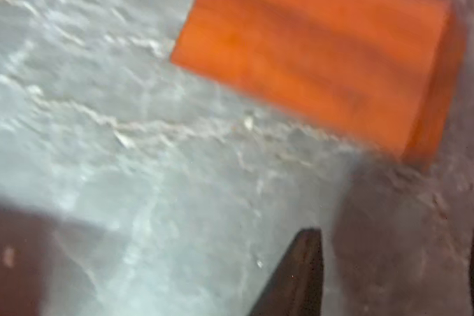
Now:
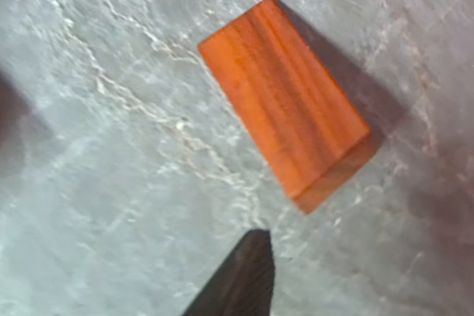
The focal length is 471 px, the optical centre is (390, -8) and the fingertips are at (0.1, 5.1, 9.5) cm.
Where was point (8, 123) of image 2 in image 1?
[41, 251]
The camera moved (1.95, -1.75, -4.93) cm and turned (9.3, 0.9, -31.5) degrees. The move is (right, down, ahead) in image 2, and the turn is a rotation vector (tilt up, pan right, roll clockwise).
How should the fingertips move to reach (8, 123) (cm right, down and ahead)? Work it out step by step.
Same point in image 1: (41, 251)
Lens distortion: small
Without the rotation = (41, 251) rotated by (-9.3, -0.9, 31.5) degrees = (-109, 107)
Disparity in x = -109 - 8 = -117 px
Pixels from centre = -109 - 390 = -499 px
Depth = (focal length × move right - pixels from centre × move ahead) / disparity = (471 × 1.95 - (-499) × (-4.93)) / (-117) = (918.45 - 2460.07) / (-117) = -1541.62 / (-117) = 13.2 cm
Right of the camera ≈ -10.8 cm
Down from the camera ≈ 3.4 cm
From the fingertips = (right, down, depth) - fingertips = (-10.8, 3.4, 13.2) - (0.1, 5.1, 9.5) = (-10.9, -1.7, 3.7) cm
Would the fingertips close on that exact spot? no
